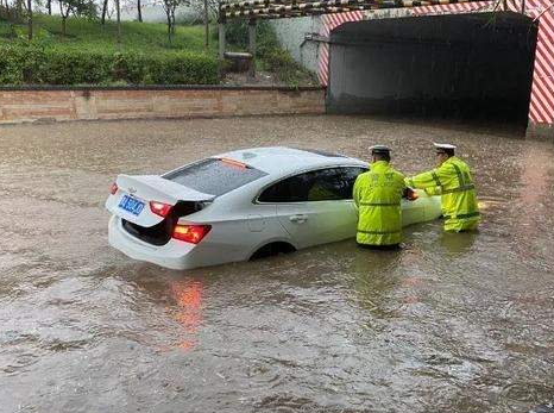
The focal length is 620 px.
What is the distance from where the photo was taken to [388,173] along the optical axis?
277 inches

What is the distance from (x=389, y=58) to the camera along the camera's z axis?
29.4 metres

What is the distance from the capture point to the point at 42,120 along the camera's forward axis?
2004 centimetres

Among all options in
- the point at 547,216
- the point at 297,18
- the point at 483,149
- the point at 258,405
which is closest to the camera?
the point at 258,405

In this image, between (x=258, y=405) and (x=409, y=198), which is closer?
(x=258, y=405)

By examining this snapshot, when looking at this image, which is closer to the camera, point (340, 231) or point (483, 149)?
point (340, 231)

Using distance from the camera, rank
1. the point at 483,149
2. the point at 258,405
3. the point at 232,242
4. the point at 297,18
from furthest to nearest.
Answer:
the point at 297,18 → the point at 483,149 → the point at 232,242 → the point at 258,405

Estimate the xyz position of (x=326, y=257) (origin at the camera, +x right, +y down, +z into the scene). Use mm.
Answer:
(562, 579, 7062)

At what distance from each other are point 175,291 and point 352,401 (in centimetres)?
238

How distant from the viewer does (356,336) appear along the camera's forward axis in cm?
518

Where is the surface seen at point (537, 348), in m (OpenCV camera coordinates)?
(2.13, 1.15, 5.03)

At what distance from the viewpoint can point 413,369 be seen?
4.64 metres

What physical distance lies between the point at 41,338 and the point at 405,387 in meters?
2.84

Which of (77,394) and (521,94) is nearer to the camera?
(77,394)

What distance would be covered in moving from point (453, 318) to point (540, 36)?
54.4 ft

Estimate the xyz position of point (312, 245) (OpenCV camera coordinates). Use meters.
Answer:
(0.41, 0.45, 7.21)

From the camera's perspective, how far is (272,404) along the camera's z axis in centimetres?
413

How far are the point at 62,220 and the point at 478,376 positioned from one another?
6004mm

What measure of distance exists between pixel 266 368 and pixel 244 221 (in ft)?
6.89

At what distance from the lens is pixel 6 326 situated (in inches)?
204

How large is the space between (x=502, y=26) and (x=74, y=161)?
2067cm

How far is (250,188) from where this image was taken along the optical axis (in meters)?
6.45

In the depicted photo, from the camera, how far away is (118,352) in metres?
4.77
